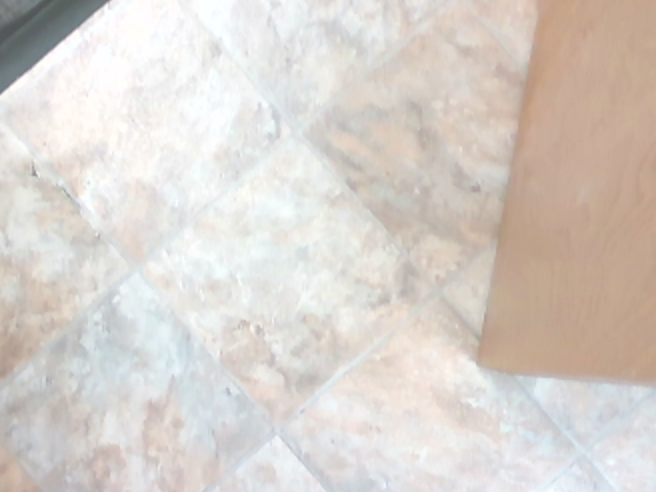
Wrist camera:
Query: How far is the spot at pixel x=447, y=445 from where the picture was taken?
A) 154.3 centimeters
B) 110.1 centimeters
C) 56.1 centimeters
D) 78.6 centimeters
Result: B
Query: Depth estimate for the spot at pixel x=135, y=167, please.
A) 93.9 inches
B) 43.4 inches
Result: B
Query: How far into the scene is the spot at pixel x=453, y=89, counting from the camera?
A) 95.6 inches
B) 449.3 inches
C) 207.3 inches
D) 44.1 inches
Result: D
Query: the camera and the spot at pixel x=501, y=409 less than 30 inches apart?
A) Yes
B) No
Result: B
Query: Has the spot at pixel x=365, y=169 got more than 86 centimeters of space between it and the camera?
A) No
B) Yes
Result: B
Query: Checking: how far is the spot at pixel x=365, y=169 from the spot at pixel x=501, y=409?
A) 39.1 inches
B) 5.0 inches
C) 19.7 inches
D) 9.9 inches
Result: D
